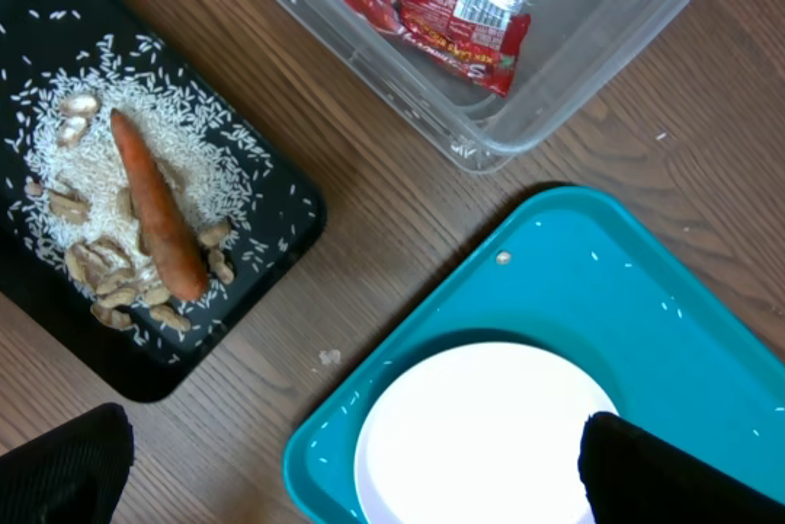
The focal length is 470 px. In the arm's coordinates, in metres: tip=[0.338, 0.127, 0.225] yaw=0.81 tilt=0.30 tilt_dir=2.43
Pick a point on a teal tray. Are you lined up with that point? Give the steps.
Teal tray: at (593, 297)
Where the gripper would land: (362, 261)
Offset right in the image ≈ 0.157 m
Offset up in the image ≈ -0.022 m
Image right, in the arm's axes = (cos(yaw), sin(yaw)) = (cos(0.81), sin(0.81)) = (0.689, 0.724)
Image up, in the arm's axes = (-sin(yaw), cos(yaw)) = (-0.724, 0.689)
Move = offset right × image right + offset up × image up = 0.157 × (0.689, 0.724) + (-0.022) × (-0.724, 0.689) = (0.124, 0.099) m
New position = tip + move = (0.338, 0.127) + (0.124, 0.099) = (0.462, 0.226) m
Distance to move = √(0.124² + 0.099²) = 0.159 m
Lined up (within 0.02 m)? 0.159 ≥ 0.02, so no
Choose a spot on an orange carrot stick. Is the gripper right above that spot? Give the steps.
Orange carrot stick: at (170, 239)
Where the gripper would land: (362, 261)
Offset right in the image ≈ -0.122 m
Offset up in the image ≈ 0.016 m
Image right, in the arm's axes = (cos(yaw), sin(yaw)) = (cos(0.81), sin(0.81)) = (0.689, 0.724)
Image up, in the arm's axes = (-sin(yaw), cos(yaw)) = (-0.724, 0.689)
Move = offset right × image right + offset up × image up = -0.122 × (0.689, 0.724) + 0.016 × (-0.724, 0.689) = (-0.096, -0.077) m
New position = tip + move = (0.338, 0.127) + (-0.096, -0.077) = (0.242, 0.050) m
Distance to move = √((-0.096)² + (-0.077)²) = 0.123 m
Lined up (within 0.02 m)? 0.123 ≥ 0.02, so no
